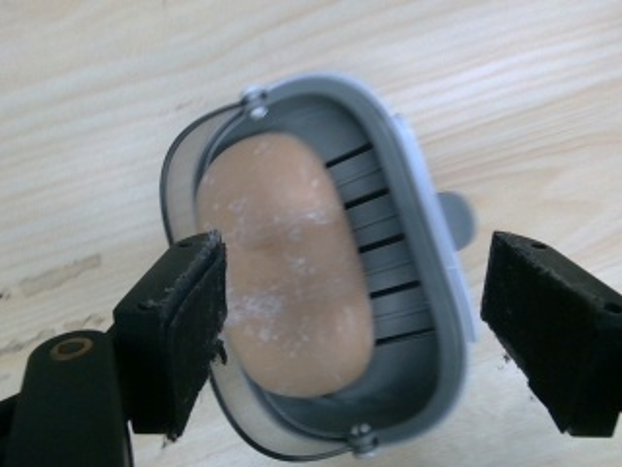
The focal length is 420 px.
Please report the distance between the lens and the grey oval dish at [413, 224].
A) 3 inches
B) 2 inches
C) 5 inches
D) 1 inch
C
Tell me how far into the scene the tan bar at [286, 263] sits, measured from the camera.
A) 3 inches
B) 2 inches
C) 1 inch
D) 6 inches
D
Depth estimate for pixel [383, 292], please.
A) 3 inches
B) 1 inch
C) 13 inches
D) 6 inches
D
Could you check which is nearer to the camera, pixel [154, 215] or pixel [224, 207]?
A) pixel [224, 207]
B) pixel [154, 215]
A
